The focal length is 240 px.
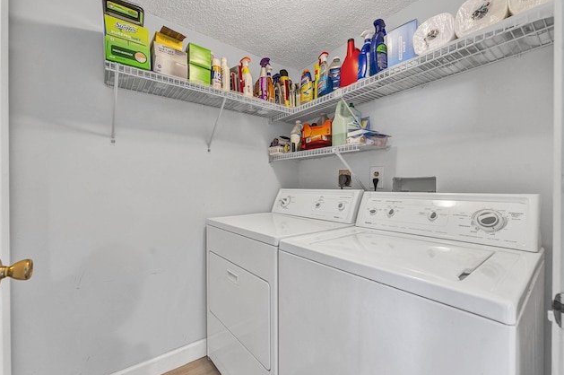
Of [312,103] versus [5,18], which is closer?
[5,18]

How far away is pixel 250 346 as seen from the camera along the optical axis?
125 centimetres

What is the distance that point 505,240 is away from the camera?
0.93 meters

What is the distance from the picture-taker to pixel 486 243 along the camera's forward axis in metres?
0.96

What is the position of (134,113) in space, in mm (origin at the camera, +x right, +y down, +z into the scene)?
(-940, -471, 1529)

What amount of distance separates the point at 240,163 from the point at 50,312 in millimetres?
1425

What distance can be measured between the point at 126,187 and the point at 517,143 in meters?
2.12

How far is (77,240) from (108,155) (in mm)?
509

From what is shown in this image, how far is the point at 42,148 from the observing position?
127 centimetres

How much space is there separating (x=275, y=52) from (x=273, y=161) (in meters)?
0.93

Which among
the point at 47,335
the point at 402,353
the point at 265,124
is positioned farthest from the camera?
the point at 265,124

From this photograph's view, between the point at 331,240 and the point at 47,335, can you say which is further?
the point at 47,335

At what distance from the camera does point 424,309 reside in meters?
0.63

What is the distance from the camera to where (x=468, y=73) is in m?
1.27

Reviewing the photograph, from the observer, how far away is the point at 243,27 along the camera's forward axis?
67.7 inches

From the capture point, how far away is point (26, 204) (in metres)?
1.23

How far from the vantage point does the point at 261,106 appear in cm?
178

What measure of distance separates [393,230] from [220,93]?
1.31 metres

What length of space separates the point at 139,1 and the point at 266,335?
6.72ft

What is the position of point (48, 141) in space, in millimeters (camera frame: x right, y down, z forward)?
(-1242, -247, 1284)

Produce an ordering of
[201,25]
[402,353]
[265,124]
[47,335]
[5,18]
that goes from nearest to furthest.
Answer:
[402,353] → [5,18] → [47,335] → [201,25] → [265,124]

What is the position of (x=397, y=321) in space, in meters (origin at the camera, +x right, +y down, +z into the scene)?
(0.32, 0.37, 0.67)

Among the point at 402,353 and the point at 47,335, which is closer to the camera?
the point at 402,353
